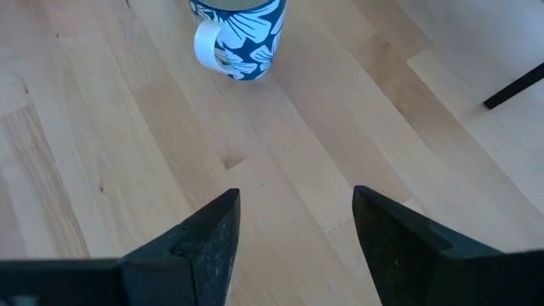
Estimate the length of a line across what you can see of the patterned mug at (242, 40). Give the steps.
Physical size ≈ 7.3 cm
Edges: (194, 40), (279, 40)
Size in pixels = 279 - 194 = 85 px
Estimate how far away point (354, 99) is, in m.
0.30
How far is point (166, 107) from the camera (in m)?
0.29
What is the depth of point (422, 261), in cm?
6.6
